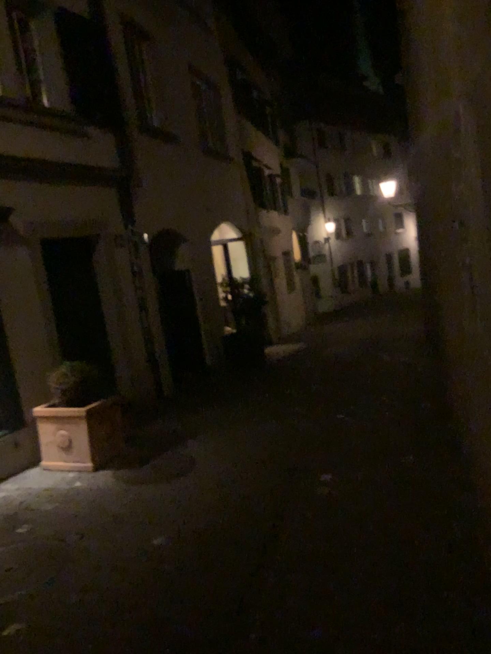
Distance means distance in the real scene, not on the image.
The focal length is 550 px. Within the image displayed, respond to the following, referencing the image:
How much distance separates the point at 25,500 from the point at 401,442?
3.03 m

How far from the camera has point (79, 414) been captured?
187 inches

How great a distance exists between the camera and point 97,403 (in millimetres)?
4898

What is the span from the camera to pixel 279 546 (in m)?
3.14

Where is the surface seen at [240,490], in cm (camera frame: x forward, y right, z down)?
(403, -3, 125)

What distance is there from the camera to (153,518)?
3.71 meters

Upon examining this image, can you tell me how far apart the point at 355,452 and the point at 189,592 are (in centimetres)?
211

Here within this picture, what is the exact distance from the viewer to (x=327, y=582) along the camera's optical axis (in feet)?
8.89

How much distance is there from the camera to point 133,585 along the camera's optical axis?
114 inches

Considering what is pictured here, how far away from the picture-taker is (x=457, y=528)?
297 centimetres

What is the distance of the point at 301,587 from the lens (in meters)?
2.71

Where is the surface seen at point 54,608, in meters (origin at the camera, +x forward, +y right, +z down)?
(2.80, -0.97, 1.47)

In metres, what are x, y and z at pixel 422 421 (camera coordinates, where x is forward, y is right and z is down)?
(4.95, 1.60, 0.92)

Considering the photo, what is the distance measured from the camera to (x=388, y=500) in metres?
3.49
